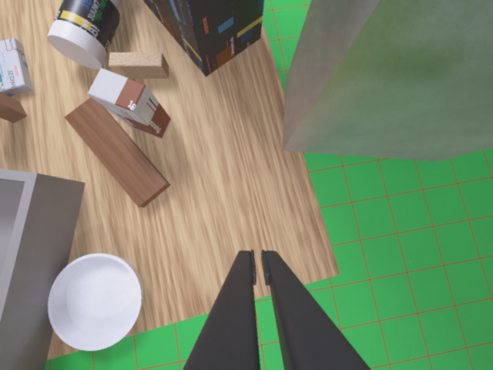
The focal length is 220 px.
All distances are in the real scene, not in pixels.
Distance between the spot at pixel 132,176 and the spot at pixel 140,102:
72 mm
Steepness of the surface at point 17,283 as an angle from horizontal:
90°
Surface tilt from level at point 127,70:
90°
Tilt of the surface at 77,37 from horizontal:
36°
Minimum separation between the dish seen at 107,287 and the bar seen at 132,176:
46 mm
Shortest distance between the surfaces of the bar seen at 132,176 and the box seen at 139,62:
32 mm
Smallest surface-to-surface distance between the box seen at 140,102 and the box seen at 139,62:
32 mm
